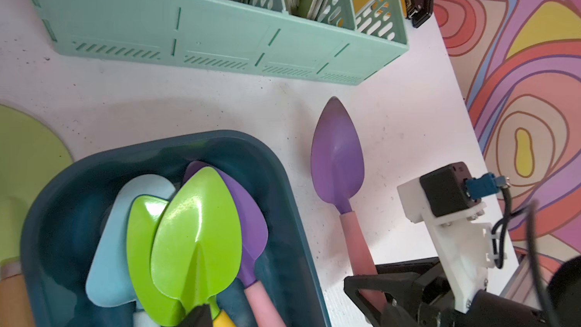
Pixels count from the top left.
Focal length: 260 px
> If the gripper's shell got scuffed by the purple blade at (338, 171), which side, left or right in the camera's view, would the scuff most likely be on?
Right
> Suppose the picture is rotated 180 degrees. Which side of the gripper would the purple blade then be on, left or right?
Left
